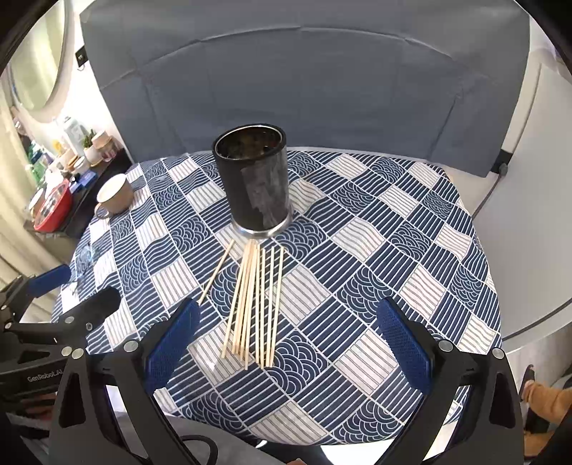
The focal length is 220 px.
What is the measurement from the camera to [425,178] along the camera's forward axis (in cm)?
46.0

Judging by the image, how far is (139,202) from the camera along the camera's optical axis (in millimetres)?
467

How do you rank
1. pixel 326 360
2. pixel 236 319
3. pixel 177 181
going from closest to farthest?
pixel 326 360 → pixel 236 319 → pixel 177 181

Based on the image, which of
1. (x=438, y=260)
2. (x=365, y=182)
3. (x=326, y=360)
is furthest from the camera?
(x=365, y=182)

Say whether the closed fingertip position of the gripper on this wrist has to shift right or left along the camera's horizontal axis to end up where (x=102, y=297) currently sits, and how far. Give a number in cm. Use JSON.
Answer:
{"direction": "left", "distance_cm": 12.1}

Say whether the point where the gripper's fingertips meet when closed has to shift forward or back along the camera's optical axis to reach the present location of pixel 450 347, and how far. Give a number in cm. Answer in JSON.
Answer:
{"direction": "back", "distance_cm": 6.9}

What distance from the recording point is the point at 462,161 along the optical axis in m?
0.455

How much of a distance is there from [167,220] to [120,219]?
165mm

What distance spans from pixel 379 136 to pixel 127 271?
0.651 meters

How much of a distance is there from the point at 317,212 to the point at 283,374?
28.5cm

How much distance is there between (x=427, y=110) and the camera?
0.376 metres

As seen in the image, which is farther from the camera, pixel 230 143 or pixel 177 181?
pixel 177 181

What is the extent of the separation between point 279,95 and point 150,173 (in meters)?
0.415

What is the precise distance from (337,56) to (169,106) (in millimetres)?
422

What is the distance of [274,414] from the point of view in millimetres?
220

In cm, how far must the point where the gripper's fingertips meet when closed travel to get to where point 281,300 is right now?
19.8

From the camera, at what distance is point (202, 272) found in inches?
13.81

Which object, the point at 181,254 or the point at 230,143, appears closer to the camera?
the point at 230,143

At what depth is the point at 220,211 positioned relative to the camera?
0.428 meters

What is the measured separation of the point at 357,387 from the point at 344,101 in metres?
0.540

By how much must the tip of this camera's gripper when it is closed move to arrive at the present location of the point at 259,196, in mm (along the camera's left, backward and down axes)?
(38, -178, -96)

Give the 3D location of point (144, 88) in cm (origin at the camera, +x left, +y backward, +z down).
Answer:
(36.5, -38.1, -39.1)

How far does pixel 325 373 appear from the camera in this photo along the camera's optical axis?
0.251m

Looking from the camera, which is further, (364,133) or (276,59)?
(364,133)

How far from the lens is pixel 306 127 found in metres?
0.484

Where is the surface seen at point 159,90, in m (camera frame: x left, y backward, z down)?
(0.318, -0.393, -0.375)

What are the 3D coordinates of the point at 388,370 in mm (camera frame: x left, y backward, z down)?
(-145, -242, 186)
